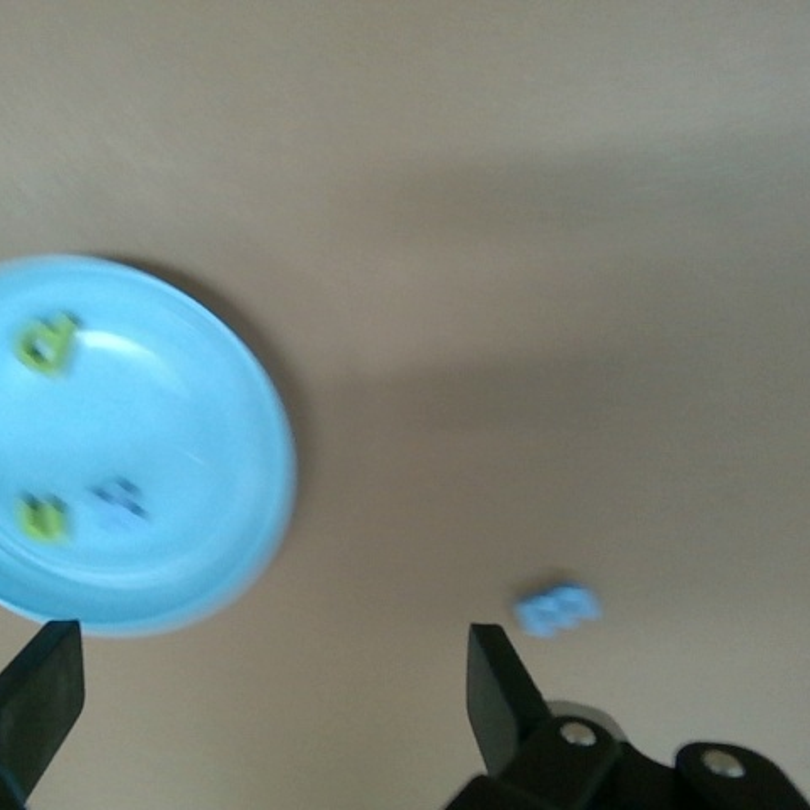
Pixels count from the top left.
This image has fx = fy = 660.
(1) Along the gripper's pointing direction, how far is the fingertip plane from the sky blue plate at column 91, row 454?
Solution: 18.4 cm
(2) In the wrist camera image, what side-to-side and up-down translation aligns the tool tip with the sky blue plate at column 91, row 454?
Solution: Left: 10.8 cm, up: 2.4 cm
